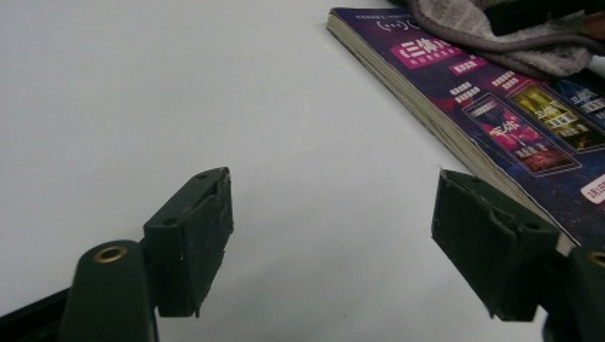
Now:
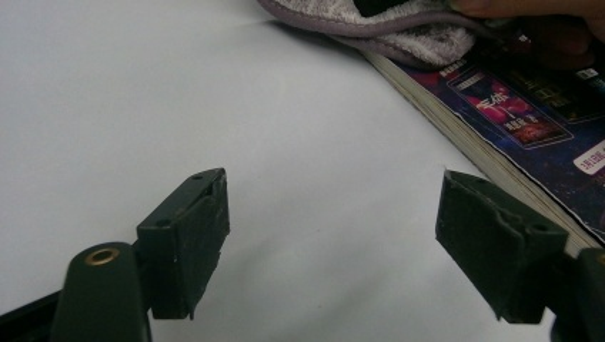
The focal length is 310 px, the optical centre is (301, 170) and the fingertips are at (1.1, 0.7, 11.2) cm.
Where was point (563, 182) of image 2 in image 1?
[569, 211]
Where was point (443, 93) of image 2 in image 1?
[458, 118]
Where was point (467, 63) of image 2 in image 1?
[480, 91]
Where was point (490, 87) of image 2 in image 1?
[502, 115]
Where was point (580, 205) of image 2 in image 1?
[583, 234]
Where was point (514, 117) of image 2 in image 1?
[524, 145]
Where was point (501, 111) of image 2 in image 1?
[512, 139]
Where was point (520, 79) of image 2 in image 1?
[530, 108]
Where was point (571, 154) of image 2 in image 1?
[579, 183]
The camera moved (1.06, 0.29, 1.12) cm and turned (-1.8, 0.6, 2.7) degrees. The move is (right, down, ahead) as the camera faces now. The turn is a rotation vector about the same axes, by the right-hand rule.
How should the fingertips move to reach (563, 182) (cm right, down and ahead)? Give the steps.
In image 1: (569, 211)
Lens distortion: small
With the camera's turn undone = (569, 211) rotated by (1.8, -0.6, -2.7) degrees = (564, 188)
Shift in y = 188 - 182 = 6 px, too small to triangulate
Estimated depth ~ 14.4 cm
Right of the camera = (x - centre x) * depth / focal length = (563 - 301) * 14.4 / 310 = 12.2 cm
Down from the camera = (y - centre y) * depth / focal length = (182 - 170) * 14.4 / 310 = 0.6 cm
From the fingertips = (right, down, depth) - fingertips = (12.2, 0.6, 14.4) - (1.1, 0.7, 11.2) = (11.1, -0.1, 3.2) cm
Would the fingertips close on that exact spot? no
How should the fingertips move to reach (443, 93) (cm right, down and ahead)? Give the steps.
In image 1: (458, 118)
Lens distortion: small
With the camera's turn undone = (458, 118) rotated by (1.8, -0.6, -2.7) degrees = (452, 101)
Shift in x = 452 - 443 = 9 px, too small to triangulate
Estimated depth ~ 17.0 cm
Right of the camera = (x - centre x) * depth / focal length = (443 - 301) * 17.0 / 310 = 7.8 cm
Down from the camera = (y - centre y) * depth / focal length = (93 - 170) * 17.0 / 310 = -4.2 cm
From the fingertips = (right, down, depth) - fingertips = (7.8, -4.2, 17.0) - (1.1, 0.7, 11.2) = (6.7, -4.9, 5.8) cm
Would the fingertips close on that exact spot? no
